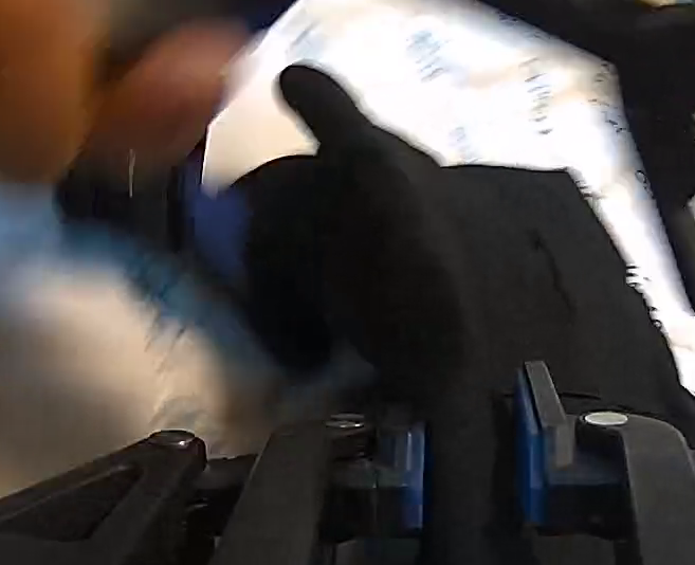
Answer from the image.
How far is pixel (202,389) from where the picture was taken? I'd say 17.1 cm.
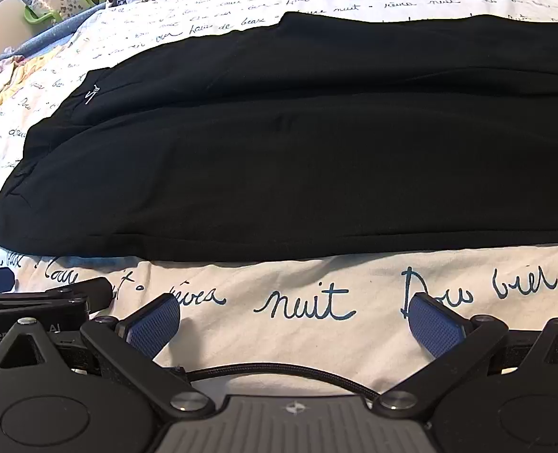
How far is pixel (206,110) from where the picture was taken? I'd say 29.2 cm.
